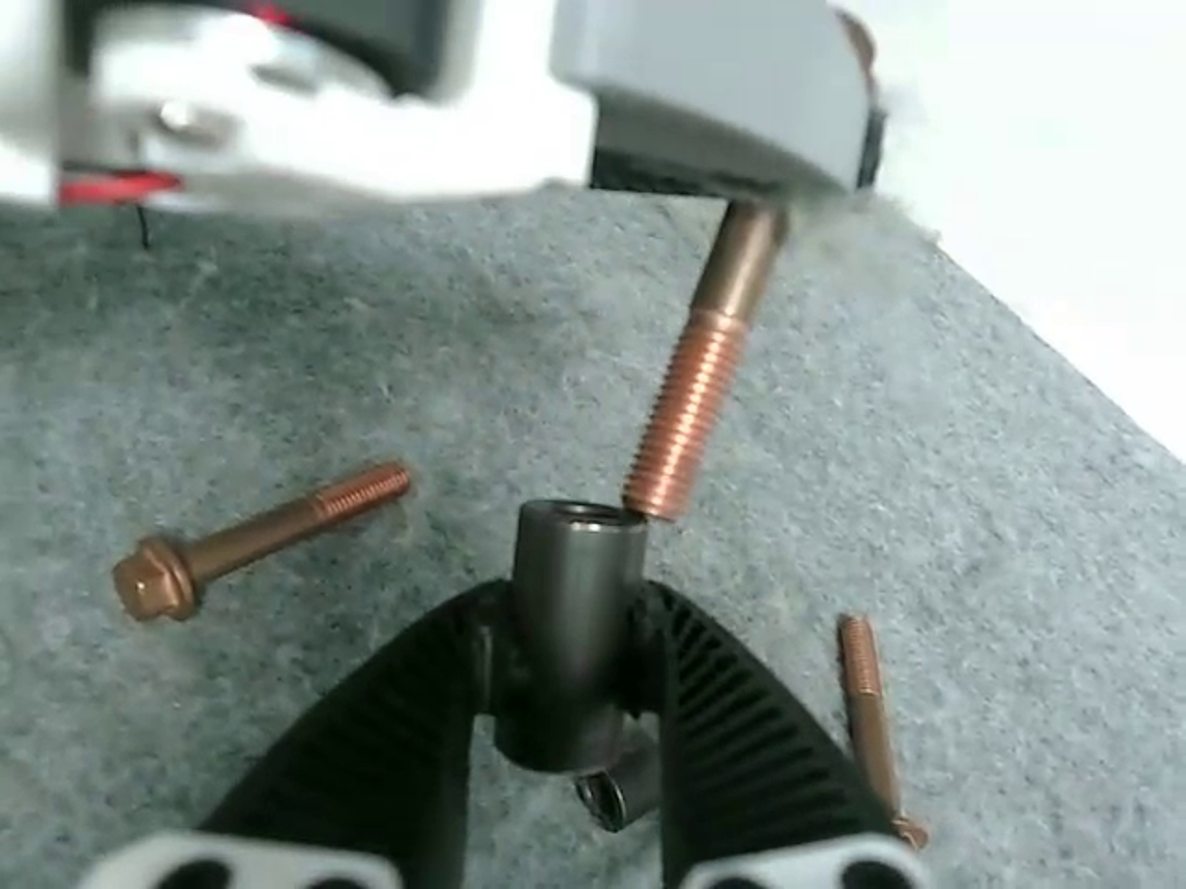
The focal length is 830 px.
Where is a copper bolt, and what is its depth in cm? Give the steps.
Location: (751, 232)
Edge pixels: (649, 513), (760, 207)
Size in pixels = sqrt((760 - 649)**2 + (513 - 207)**2) = 326 px
Physical size ~ 4.4 cm
Depth = focal length * physical size / size in pixels = 830 * 4.4 / 326 = 11.2 cm
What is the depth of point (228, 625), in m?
0.19
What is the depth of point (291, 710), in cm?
18.2
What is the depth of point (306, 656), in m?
0.19
